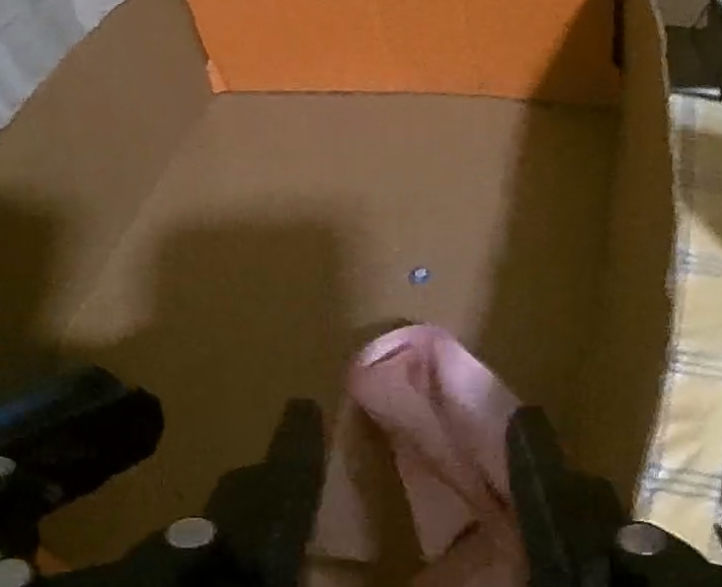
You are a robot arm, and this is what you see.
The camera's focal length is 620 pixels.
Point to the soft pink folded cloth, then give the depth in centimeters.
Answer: 417,494, 19 centimetres
